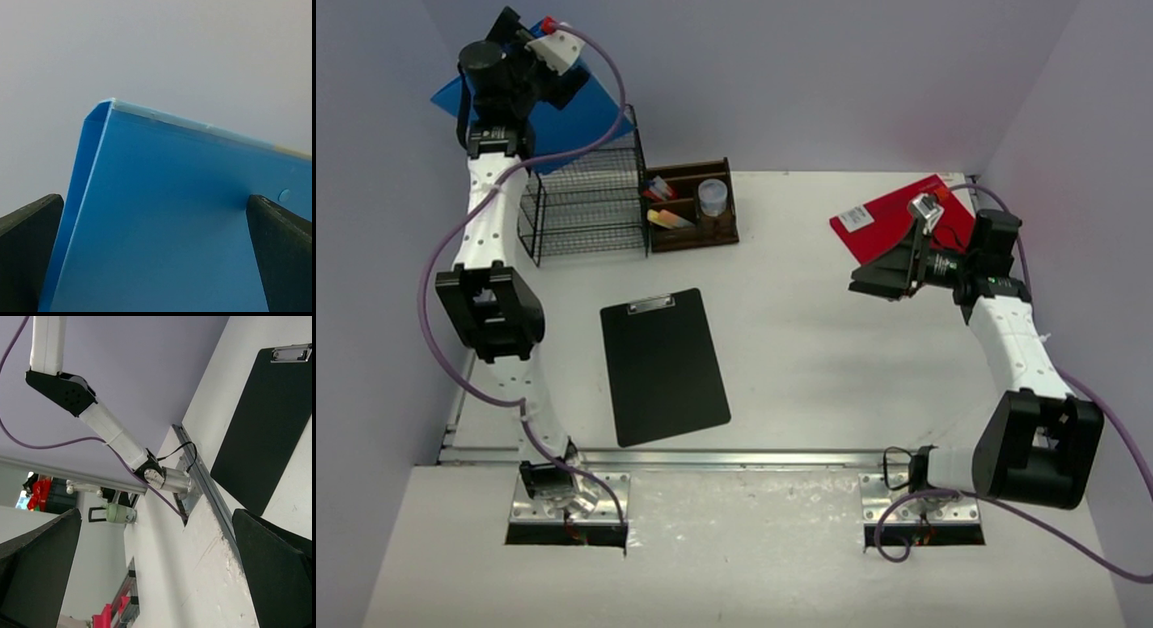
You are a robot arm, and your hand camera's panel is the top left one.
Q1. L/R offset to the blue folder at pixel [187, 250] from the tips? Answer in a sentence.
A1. The left/right gap between the gripper fingers and the blue folder at pixel [187, 250] measures 16mm right.

